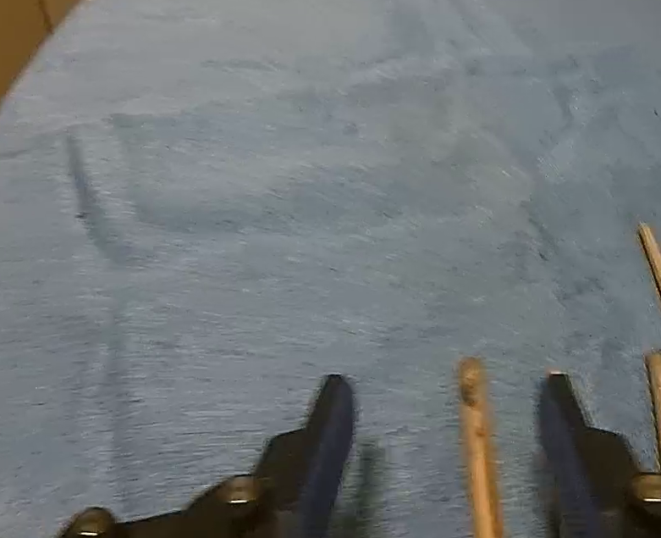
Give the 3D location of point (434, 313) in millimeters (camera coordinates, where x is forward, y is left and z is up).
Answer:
(174, -35, -15)

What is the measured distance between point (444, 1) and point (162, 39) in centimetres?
19.9

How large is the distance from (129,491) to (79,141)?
189mm

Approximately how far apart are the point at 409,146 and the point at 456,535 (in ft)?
0.534

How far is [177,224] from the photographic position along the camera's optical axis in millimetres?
210

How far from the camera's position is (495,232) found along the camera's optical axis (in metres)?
0.193

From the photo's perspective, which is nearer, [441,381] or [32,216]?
[441,381]

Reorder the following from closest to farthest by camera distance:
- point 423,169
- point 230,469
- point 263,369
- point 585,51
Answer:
point 230,469 → point 263,369 → point 423,169 → point 585,51

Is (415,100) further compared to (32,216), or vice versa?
(415,100)

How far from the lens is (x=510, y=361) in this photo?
159 millimetres

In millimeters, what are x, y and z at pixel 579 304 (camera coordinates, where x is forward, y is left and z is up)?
(169, -87, -13)

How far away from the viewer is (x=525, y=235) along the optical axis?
0.190 metres

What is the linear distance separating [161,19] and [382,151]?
0.232 meters

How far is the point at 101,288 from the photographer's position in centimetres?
19.3

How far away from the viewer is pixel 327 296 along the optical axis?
0.182 m

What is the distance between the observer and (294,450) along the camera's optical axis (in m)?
0.094

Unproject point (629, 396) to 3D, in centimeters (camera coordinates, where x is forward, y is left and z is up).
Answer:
(14.5, -9.5, -4.3)

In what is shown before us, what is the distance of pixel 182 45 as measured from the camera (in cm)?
31.1

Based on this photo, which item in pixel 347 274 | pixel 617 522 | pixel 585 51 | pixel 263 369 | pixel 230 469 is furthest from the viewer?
pixel 585 51

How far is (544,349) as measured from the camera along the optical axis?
0.160 m

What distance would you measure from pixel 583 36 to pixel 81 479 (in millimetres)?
365

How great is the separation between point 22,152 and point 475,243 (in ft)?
0.825

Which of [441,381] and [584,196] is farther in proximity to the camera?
[584,196]
